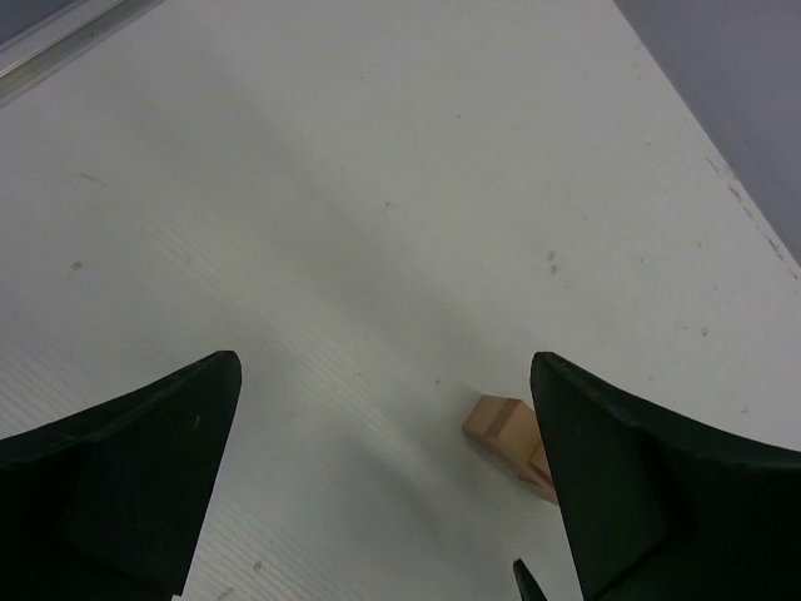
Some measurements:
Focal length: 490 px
Query: Left of the end effector or right of it, where's the small light-tan wood block at column 502, row 425?
Result: To reach the small light-tan wood block at column 502, row 425, the hand has to go right.
Query: Along the approach direction, how far must the gripper still advance to reach the small light-tan wood block at column 502, row 425?
Result: Moving straight along its axis, the tool tip reaches the level of the small light-tan wood block at column 502, row 425 after 6.7 centimetres.
